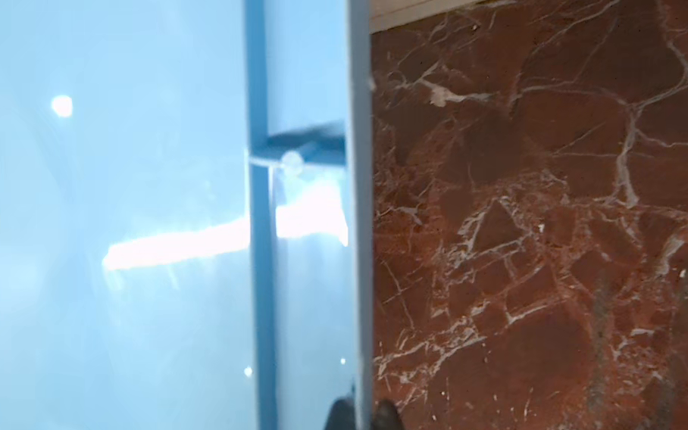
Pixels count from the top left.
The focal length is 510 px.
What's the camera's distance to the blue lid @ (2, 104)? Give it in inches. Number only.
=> 4.6
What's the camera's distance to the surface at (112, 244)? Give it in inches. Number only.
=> 4.6
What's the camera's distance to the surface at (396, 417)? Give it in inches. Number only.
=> 3.6
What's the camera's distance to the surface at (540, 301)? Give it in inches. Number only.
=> 16.5
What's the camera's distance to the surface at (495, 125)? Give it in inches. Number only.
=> 18.9
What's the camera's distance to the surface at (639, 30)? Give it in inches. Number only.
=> 16.9
